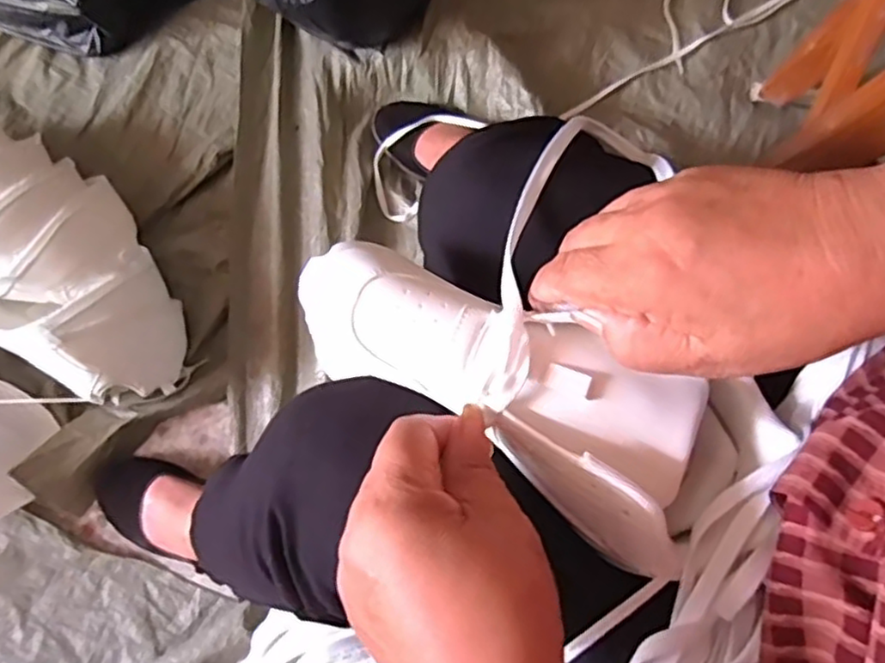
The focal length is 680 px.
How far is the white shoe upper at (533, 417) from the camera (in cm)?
32.2
